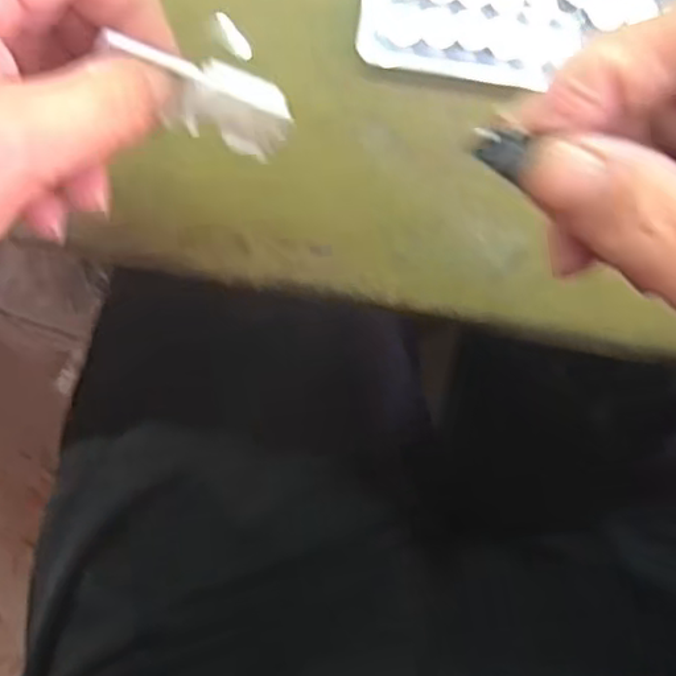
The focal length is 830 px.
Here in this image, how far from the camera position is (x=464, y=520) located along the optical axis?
1.302 ft

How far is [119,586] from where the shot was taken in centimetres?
39.3

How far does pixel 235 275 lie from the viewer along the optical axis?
284 mm

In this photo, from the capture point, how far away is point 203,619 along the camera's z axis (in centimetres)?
38.2

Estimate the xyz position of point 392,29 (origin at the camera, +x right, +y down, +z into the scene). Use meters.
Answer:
(0.019, -0.108, 0.277)

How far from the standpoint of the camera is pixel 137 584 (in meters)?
0.390

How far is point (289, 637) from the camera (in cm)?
36.9

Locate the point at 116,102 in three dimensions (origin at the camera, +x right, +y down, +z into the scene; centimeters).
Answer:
(-5.4, -5.9, 20.1)

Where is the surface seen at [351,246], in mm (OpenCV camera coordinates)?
(5, -33, 282)

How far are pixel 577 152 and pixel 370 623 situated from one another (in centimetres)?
27.0

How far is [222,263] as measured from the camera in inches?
11.15

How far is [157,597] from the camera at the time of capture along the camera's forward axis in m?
0.387

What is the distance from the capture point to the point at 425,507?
40.2cm
